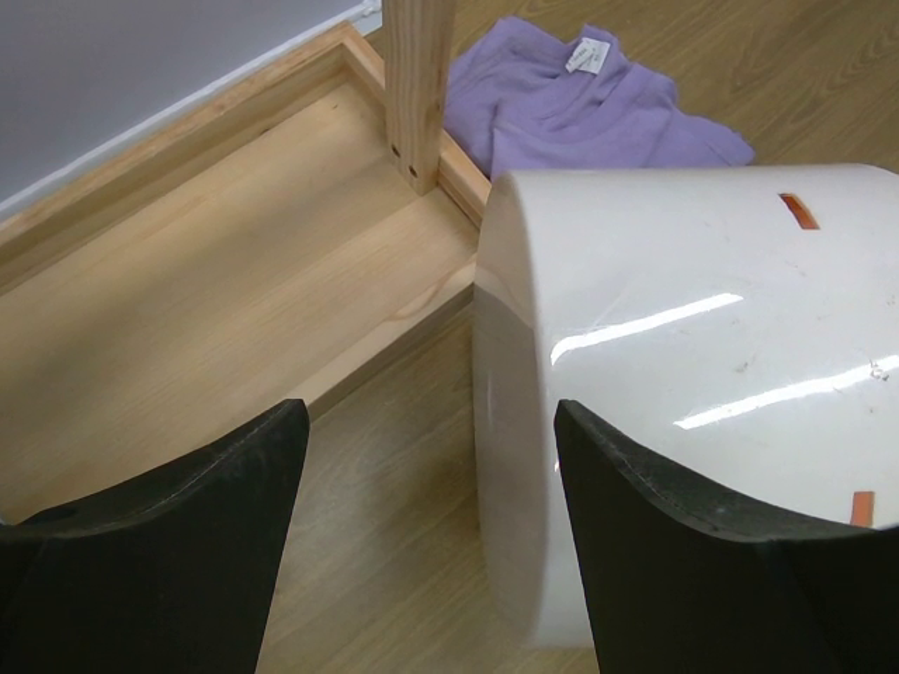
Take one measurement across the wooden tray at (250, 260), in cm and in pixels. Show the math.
Real size ≈ 24.0 cm
Edge pixels: (151, 138), (314, 415)
Size in the image = √((314 − 151)² + (415 − 138)²) = 321 px
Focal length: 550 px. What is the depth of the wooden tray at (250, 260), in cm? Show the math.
Distance = focal length × real size / size in the image = 550 × 24.0 / 321 = 41.1 cm
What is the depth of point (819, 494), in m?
0.183
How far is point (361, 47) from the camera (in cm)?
43.2
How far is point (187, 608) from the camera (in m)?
0.085
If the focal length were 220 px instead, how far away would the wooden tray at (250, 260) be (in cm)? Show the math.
Distance = focal length × real size / size in the image = 220 × 24.0 / 321 = 16.4 cm
